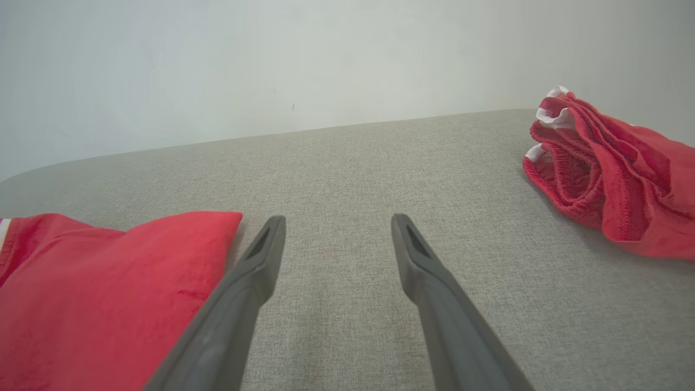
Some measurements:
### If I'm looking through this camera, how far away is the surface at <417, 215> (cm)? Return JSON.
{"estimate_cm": 22}

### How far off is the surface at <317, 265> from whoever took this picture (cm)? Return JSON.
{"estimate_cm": 19}

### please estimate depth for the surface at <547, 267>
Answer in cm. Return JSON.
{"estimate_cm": 17}

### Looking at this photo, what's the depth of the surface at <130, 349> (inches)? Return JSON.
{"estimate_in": 5}

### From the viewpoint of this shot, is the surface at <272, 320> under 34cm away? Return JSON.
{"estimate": true}

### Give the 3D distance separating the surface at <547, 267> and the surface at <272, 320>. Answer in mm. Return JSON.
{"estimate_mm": 183}

